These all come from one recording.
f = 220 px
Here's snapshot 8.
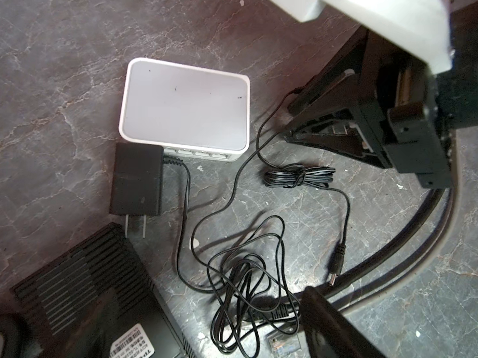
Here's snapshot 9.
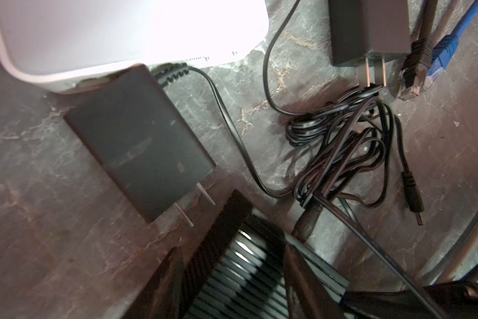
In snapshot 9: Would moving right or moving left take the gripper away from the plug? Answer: Left.
